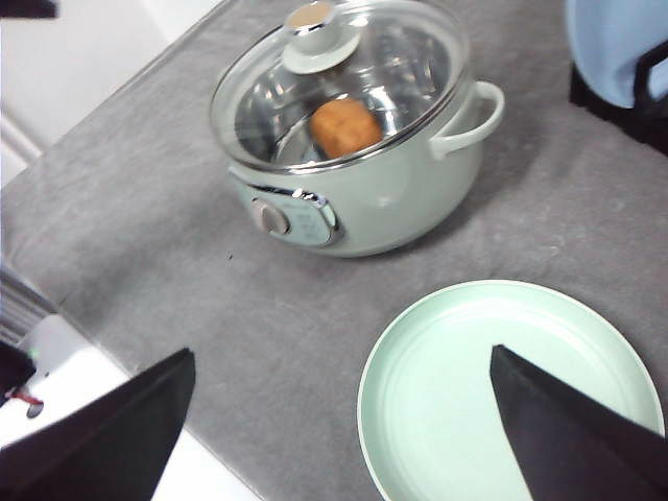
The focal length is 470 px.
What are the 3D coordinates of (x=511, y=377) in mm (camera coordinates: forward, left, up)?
(103, -37, -28)

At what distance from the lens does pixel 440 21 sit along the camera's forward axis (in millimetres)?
429

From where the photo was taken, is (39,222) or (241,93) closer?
(241,93)

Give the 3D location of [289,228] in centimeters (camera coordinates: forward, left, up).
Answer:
(41.4, 4.7, 1.9)

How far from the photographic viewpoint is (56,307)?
0.555 m

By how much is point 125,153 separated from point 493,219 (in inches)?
21.55

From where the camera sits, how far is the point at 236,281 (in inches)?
19.58

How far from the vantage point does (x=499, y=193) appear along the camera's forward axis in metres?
0.466

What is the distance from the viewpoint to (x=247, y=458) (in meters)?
0.384

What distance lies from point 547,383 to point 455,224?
37.5cm

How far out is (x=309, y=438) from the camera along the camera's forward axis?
1.243 ft

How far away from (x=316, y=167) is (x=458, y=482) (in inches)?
9.70

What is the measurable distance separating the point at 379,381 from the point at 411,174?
0.165 meters

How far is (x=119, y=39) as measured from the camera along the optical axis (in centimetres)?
145.6

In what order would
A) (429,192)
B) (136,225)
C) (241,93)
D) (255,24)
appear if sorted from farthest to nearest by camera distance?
1. (255,24)
2. (136,225)
3. (241,93)
4. (429,192)

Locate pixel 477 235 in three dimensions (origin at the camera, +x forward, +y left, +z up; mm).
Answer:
(445, -127, 13)

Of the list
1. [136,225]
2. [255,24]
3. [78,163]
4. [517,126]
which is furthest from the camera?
[255,24]

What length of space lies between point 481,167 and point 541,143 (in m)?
0.064

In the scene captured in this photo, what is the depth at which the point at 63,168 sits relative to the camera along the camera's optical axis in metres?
0.739

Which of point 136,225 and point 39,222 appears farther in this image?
point 39,222

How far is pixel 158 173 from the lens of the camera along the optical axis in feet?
2.148

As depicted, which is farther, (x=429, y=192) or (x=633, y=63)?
(x=633, y=63)

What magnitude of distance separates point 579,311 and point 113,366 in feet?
1.420
